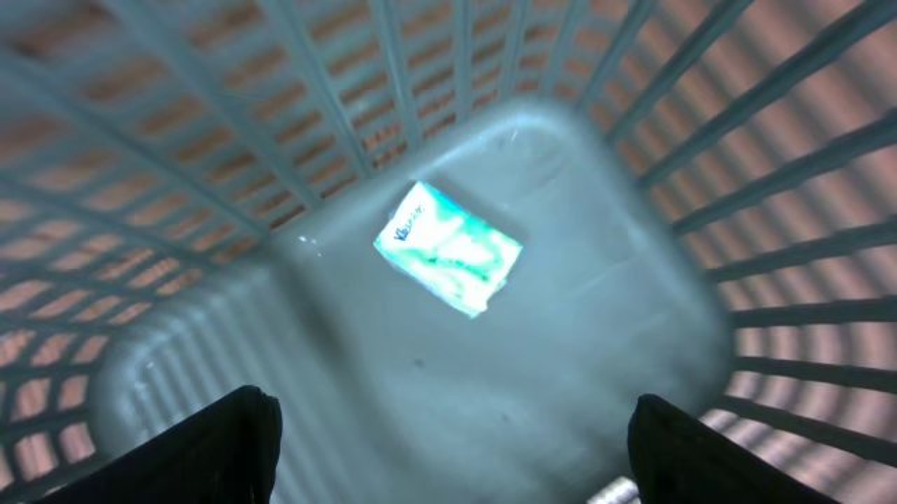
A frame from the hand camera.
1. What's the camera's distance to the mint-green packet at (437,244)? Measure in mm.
269mm.
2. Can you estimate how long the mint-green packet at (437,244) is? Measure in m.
0.076m.
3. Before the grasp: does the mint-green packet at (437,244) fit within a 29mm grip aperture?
No.
